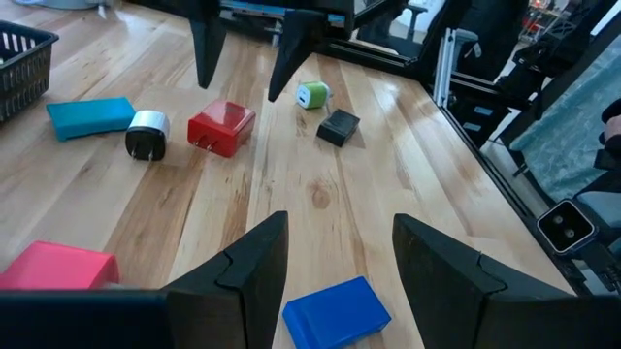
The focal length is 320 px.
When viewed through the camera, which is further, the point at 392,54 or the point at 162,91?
the point at 392,54

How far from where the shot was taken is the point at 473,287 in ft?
0.201

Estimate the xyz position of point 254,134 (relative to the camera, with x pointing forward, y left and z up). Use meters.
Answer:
(0.347, 0.064, 0.047)

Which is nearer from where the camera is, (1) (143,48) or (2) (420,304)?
(2) (420,304)

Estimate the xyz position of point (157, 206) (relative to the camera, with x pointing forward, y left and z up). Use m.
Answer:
(0.240, 0.119, -0.022)

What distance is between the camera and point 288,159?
1.086 feet

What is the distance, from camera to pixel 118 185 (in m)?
0.244

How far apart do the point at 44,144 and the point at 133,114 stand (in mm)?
71

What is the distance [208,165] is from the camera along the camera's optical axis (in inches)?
11.41

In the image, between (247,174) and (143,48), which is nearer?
(247,174)

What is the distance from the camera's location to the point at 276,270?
0.277 ft

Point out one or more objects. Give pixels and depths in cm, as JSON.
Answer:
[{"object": "black block", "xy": [339, 126], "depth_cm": 38.2}]

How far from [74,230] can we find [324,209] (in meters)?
0.188

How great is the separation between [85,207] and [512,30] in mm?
2068

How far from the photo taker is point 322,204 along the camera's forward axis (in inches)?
11.62

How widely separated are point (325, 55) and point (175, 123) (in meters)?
0.383

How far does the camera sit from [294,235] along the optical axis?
25.7cm

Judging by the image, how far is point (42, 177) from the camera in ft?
0.751
